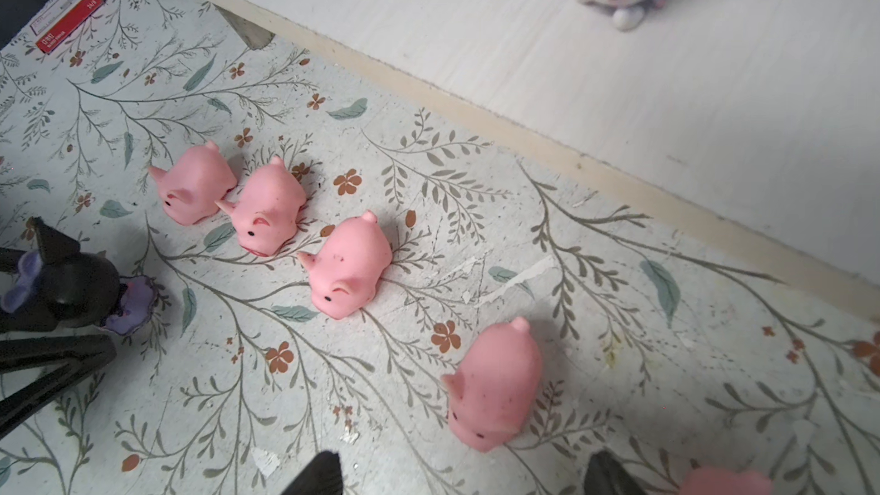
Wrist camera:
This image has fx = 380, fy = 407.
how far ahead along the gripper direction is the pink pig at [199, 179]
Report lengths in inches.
6 inches.
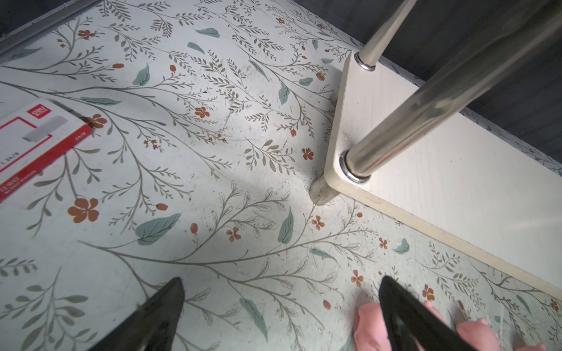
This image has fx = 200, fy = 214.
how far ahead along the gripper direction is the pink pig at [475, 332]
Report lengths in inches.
2 inches.
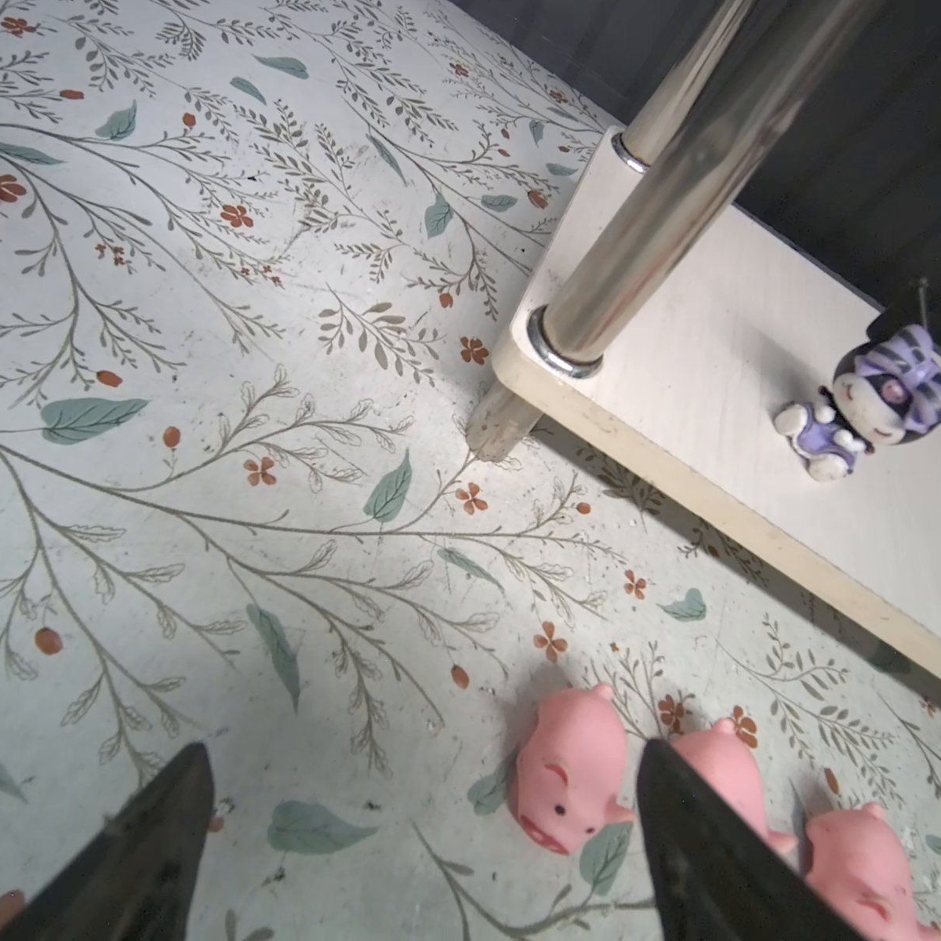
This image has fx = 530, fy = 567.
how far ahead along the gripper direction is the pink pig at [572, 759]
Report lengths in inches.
2 inches.
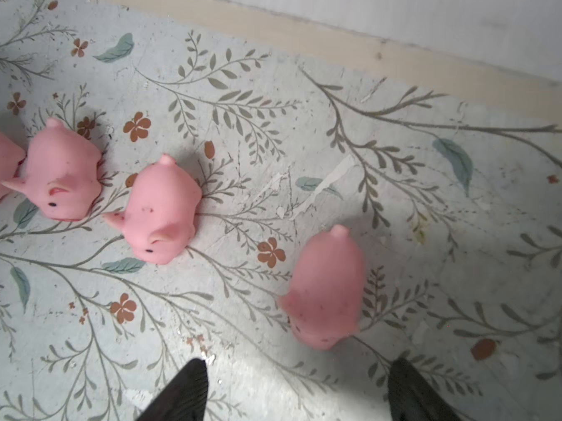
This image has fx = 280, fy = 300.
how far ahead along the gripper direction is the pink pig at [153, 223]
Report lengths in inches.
2 inches.
